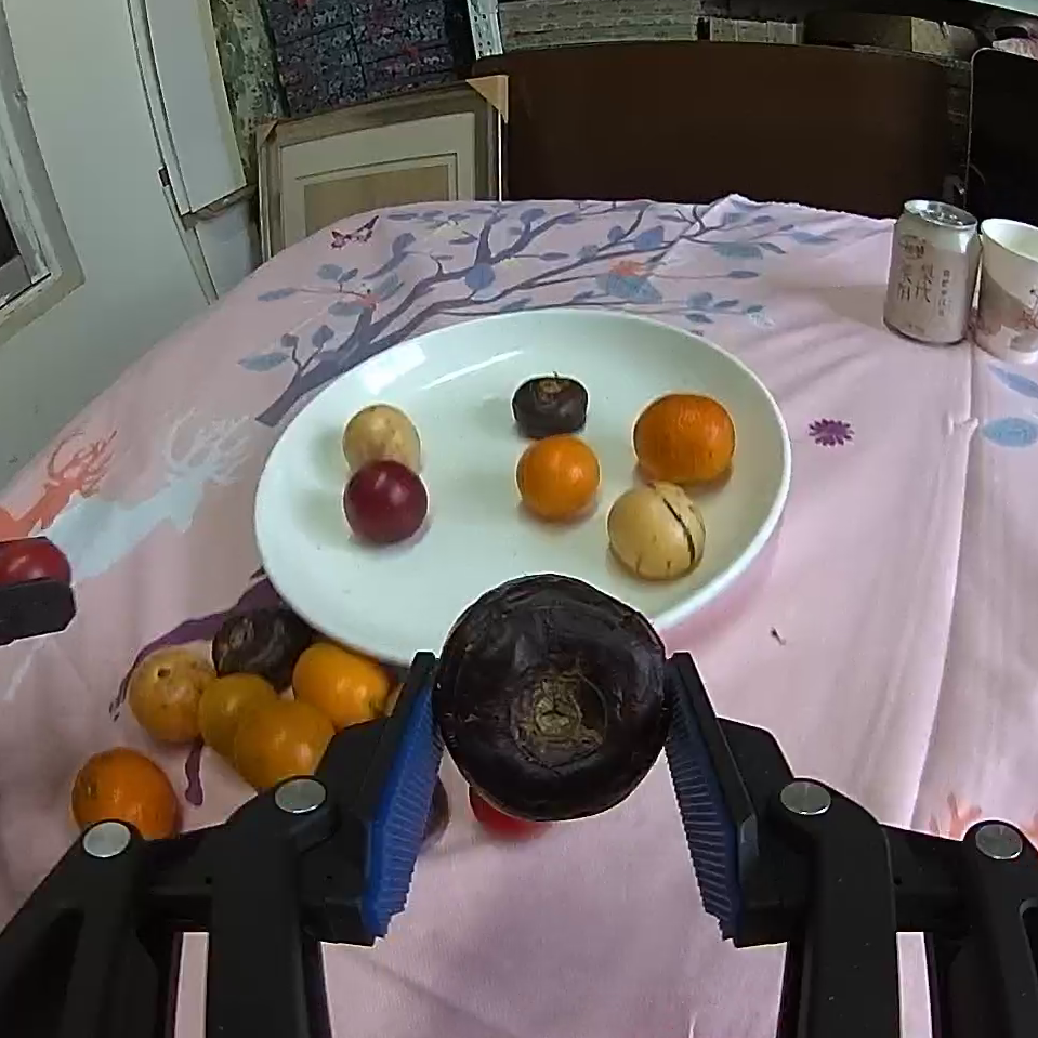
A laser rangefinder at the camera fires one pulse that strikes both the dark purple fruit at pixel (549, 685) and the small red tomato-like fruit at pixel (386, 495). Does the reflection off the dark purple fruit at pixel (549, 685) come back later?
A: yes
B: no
B
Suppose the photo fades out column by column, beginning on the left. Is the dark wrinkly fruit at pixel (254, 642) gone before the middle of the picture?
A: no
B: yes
B
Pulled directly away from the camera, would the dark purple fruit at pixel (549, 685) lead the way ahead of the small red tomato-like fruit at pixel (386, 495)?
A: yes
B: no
B
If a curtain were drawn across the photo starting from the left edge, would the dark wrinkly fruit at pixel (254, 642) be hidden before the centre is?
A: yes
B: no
A
